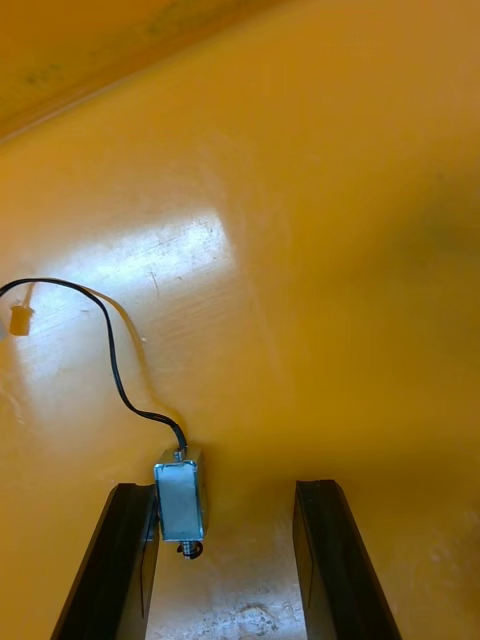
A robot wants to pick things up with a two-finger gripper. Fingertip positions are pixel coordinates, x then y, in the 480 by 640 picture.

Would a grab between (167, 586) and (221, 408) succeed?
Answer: Yes

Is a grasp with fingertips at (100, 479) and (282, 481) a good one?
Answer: Yes

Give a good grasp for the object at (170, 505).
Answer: [[131, 497], [250, 500]]

